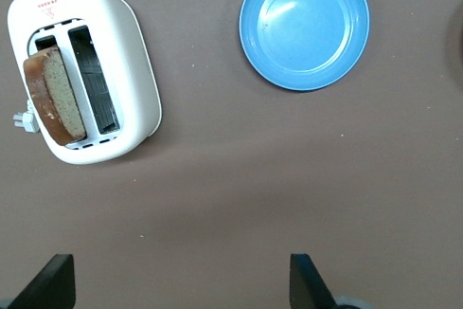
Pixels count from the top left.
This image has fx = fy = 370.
The sideways direction that takes the gripper toward the toaster is left.
On the horizontal axis of the image, the bread slice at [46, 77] is positioned relative to the gripper on the left.
the on-screen vertical direction for getting the bread slice to the toaster is up
